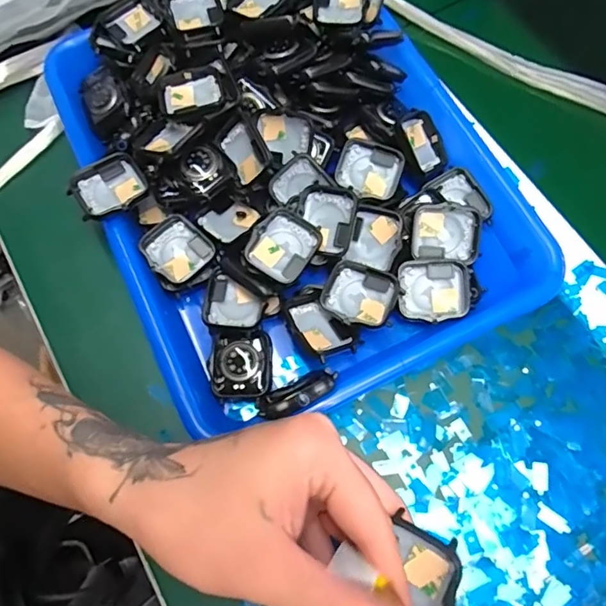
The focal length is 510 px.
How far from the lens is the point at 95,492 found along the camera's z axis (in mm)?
208

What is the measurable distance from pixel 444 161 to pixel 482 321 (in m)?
0.123

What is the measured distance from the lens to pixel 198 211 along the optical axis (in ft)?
1.122

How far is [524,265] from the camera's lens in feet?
1.067

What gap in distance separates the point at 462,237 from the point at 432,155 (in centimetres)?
7.1

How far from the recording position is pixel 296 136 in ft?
1.137

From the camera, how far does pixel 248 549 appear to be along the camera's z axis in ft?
0.613

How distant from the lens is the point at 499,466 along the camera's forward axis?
0.981 feet

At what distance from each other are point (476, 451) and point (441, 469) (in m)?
0.024

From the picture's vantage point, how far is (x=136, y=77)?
0.369 metres

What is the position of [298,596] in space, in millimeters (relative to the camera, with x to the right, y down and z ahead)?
(-2, 106, 184)

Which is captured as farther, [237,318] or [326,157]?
[326,157]

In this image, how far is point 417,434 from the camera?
30.7 centimetres

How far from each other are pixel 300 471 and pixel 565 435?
19.3 cm

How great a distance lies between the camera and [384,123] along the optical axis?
0.354 meters

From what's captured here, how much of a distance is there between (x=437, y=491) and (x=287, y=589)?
0.139m

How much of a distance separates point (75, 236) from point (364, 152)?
234mm

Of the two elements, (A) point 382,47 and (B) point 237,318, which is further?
(A) point 382,47

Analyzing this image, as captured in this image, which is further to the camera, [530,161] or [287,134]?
[530,161]

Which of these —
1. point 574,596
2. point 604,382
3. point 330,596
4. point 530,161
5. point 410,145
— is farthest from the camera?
point 530,161

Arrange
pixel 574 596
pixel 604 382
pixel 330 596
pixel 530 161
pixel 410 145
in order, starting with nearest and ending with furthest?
pixel 330 596
pixel 574 596
pixel 604 382
pixel 410 145
pixel 530 161

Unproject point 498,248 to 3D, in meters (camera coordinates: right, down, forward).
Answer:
(0.129, -0.036, 0.336)

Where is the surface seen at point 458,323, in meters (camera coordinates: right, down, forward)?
(0.093, 0.012, 0.304)
